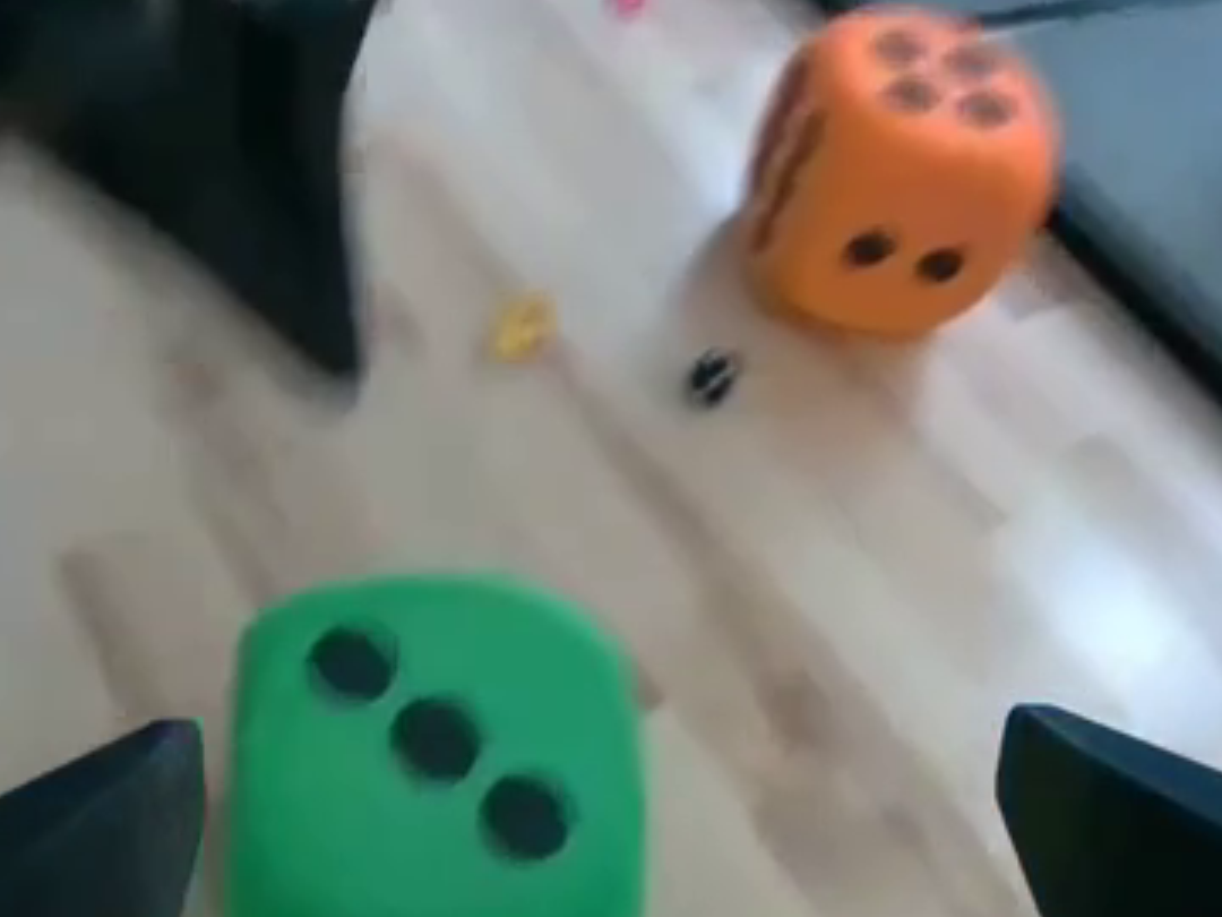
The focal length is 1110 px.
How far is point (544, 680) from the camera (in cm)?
21.5
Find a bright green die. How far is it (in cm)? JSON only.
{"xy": [436, 793], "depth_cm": 19.9}
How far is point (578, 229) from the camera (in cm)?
40.6
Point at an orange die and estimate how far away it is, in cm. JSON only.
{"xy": [904, 168], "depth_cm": 34.1}
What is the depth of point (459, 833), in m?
0.20
